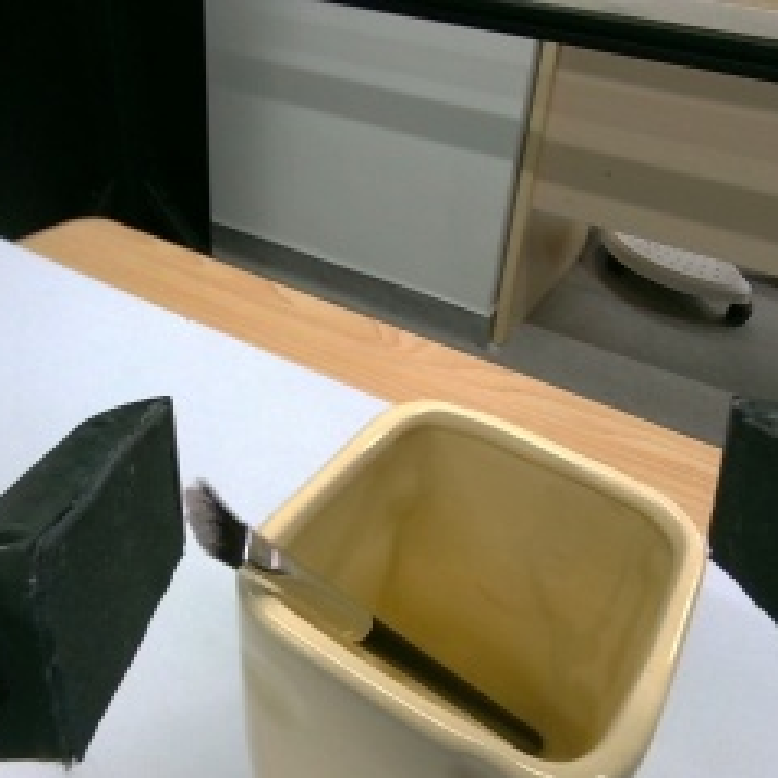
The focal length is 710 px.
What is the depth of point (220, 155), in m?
1.711
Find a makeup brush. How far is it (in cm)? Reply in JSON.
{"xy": [227, 537], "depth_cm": 10.9}
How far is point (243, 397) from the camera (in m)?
0.361
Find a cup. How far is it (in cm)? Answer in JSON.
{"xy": [524, 560], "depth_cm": 19.5}
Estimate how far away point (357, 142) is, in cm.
149.3
